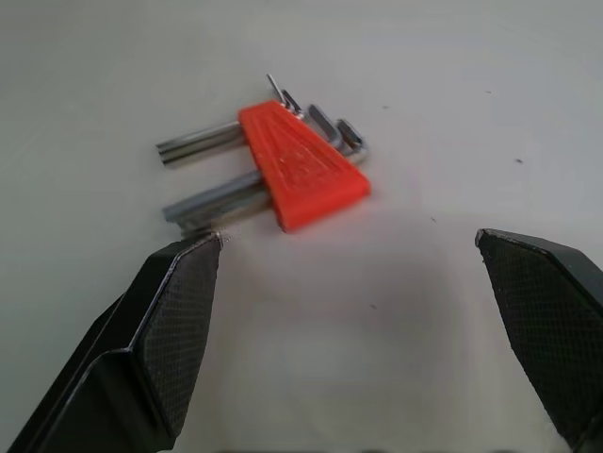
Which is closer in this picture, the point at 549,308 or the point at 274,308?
the point at 549,308

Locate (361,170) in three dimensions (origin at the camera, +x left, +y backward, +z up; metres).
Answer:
(-0.021, -0.123, 0.018)

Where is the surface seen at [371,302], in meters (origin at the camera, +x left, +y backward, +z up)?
(-0.020, -0.100, -0.021)

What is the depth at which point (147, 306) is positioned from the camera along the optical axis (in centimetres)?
6.4

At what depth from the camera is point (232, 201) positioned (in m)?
0.114

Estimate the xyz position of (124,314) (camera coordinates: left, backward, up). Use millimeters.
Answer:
(29, -62, -15)

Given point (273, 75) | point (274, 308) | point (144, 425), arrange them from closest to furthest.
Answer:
1. point (144, 425)
2. point (274, 308)
3. point (273, 75)

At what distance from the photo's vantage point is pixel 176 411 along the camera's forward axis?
0.221ft

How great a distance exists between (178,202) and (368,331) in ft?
0.222

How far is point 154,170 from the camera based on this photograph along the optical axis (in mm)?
124

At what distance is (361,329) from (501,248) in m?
0.039

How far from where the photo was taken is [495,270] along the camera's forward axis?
3.51 inches

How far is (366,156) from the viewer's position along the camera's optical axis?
124 millimetres

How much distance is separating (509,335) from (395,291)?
1.13 inches

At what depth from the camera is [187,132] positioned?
13.1 centimetres

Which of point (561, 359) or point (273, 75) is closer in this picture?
point (561, 359)

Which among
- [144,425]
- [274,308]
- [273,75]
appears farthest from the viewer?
[273,75]

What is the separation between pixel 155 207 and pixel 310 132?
0.055 m

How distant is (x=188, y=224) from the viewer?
0.111 m

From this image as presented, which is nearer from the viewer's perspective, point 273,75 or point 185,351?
point 185,351

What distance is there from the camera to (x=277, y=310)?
0.102 m
